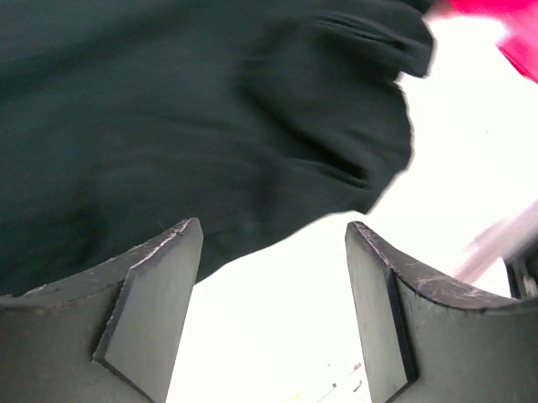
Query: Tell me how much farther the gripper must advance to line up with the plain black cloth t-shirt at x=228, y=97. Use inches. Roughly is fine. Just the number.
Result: 4
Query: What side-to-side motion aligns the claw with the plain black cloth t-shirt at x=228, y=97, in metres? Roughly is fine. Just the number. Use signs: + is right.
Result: -0.03
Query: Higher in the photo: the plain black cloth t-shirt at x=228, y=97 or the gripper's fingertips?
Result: the plain black cloth t-shirt at x=228, y=97
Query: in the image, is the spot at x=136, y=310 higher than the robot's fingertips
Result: no
